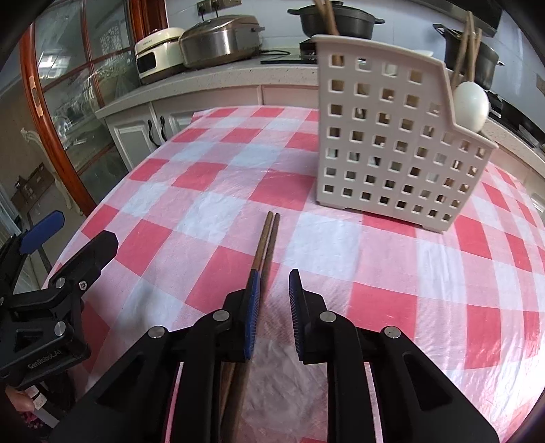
Q: Please tell me the depth of the spot at [428, 191] as seen from the camera. Tell me briefly.
A: About 5.5 in.
Q: Estimate depth: the spot at [180, 341]. Tell me briefly.
A: 2.7 in.
Q: Depth-wise, which is further back, the spot at [323, 61] or the spot at [299, 222]? Answer in a sentence.
A: That's the spot at [299, 222].
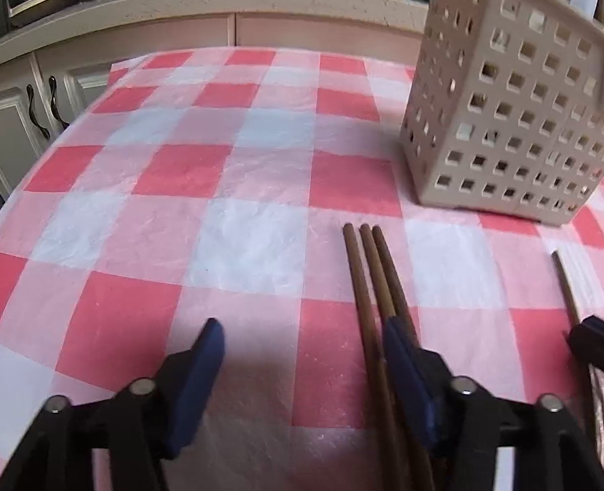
Q: Please tell me the depth of the spot at [234, 265] as seen from the camera. Tell me briefly.
A: About 6.0 in.
Q: Estimate depth: the spot at [521, 295]. Tell me briefly.
A: 6.0 in.
Q: Depth-wise, which is further back, the spot at [390, 90] or the spot at [58, 176]? Answer in a sentence.
A: That's the spot at [390, 90].
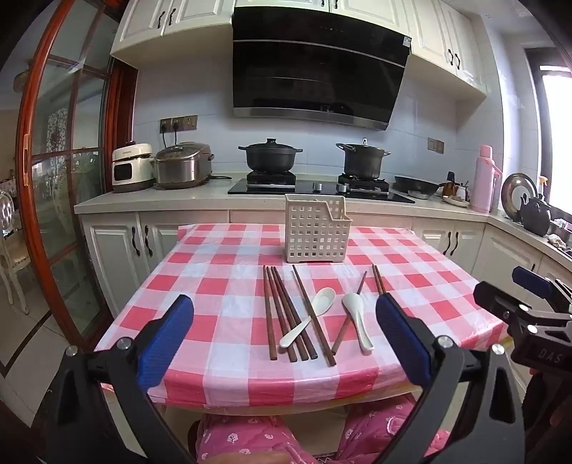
Q: Please tell me the depth of the spot at [139, 278] as seen from the camera. Tell me briefly.
A: About 32.9 in.
Q: Estimate depth: the spot at [284, 408]. Tell me briefly.
A: 9.3 in.
Q: Depth-wise, which is further back, the spot at [418, 244] or the spot at [375, 220]? Answer in a sentence.
A: That's the spot at [375, 220].
